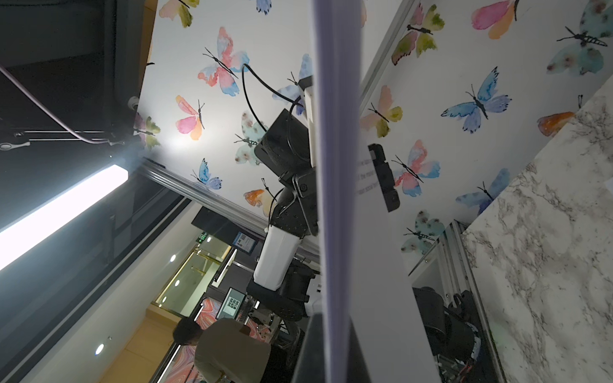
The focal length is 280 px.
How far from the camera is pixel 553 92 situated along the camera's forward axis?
1.840 feet

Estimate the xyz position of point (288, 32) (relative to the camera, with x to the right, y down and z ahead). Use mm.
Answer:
(-40, -351, 646)

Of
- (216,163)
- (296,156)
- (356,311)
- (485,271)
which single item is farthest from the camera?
(216,163)

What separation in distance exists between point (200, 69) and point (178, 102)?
0.366 feet

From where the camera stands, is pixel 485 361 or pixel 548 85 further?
pixel 548 85

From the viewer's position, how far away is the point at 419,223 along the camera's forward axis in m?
0.81

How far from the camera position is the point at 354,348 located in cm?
7.7

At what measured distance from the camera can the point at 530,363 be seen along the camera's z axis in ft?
1.42

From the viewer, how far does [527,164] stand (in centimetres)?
64.4

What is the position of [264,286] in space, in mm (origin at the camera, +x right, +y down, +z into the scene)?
(-73, 158, 533)

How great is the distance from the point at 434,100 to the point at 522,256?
0.35 metres

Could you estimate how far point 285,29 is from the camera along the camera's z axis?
64.4cm

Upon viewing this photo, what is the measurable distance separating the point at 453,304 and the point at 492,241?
0.16 metres

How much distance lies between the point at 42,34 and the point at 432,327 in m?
2.69

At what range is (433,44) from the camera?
1.895 ft

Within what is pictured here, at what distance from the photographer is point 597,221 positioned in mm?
408

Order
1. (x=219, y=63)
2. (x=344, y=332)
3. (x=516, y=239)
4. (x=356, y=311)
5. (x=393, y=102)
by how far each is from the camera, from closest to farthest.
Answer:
(x=344, y=332) < (x=356, y=311) < (x=516, y=239) < (x=393, y=102) < (x=219, y=63)

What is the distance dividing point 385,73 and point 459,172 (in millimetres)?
305

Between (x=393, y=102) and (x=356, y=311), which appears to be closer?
(x=356, y=311)

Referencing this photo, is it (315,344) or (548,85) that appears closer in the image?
(315,344)

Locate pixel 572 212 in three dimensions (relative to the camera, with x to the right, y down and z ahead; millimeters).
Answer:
(447, 32, 452)

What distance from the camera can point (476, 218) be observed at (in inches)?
29.60

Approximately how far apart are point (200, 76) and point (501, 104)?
740 millimetres
